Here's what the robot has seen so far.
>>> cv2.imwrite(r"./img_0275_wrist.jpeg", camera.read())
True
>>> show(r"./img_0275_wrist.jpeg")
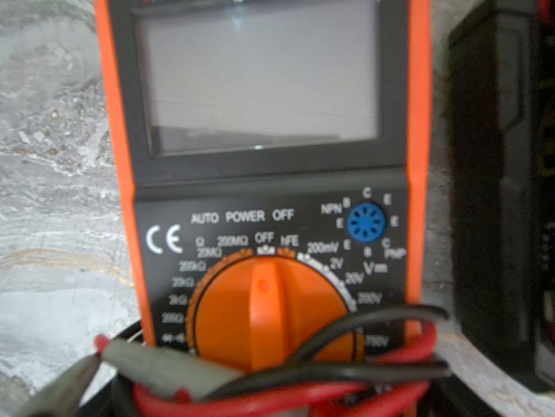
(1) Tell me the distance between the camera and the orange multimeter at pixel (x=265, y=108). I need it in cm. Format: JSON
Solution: {"estimate_cm": 6.2}
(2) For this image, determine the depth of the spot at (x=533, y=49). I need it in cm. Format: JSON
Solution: {"estimate_cm": 5.8}
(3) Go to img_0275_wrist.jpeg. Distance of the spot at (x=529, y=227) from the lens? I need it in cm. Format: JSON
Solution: {"estimate_cm": 6.3}
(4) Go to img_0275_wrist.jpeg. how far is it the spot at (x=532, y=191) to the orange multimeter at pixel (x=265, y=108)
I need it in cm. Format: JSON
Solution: {"estimate_cm": 7.7}
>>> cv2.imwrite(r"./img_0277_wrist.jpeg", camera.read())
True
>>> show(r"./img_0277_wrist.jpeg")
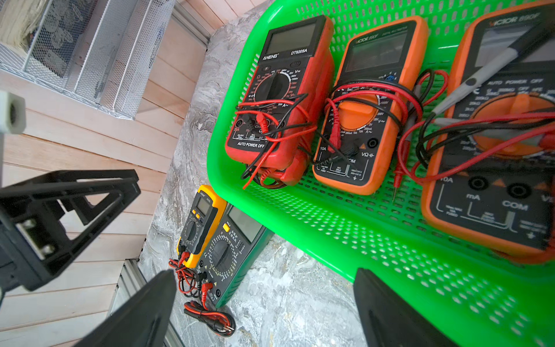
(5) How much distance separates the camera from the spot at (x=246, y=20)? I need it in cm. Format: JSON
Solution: {"estimate_cm": 51.4}
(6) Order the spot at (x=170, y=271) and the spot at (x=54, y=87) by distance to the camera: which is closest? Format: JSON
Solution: {"estimate": "spot at (x=170, y=271)"}
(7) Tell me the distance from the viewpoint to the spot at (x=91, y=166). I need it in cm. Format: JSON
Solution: {"estimate_cm": 51.7}
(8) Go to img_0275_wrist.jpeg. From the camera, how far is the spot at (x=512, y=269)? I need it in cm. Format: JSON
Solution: {"estimate_cm": 6.6}
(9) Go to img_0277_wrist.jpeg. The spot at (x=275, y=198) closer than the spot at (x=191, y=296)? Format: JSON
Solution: {"estimate": true}
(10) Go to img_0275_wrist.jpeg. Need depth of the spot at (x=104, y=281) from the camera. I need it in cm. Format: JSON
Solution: {"estimate_cm": 11.4}
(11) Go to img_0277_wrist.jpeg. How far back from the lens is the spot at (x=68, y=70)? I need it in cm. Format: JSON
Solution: {"estimate_cm": 44.3}
